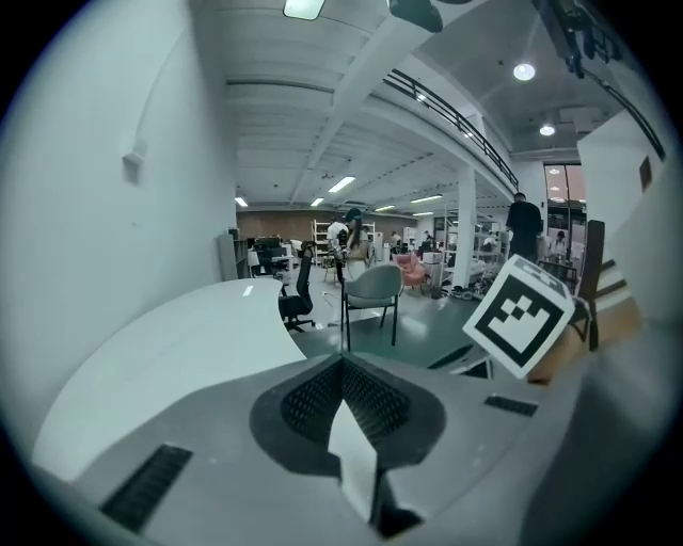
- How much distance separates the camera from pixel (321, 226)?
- about 16.7 ft
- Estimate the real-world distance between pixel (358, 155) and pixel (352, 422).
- about 11.6 ft
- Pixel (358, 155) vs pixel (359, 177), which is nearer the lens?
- pixel (358, 155)
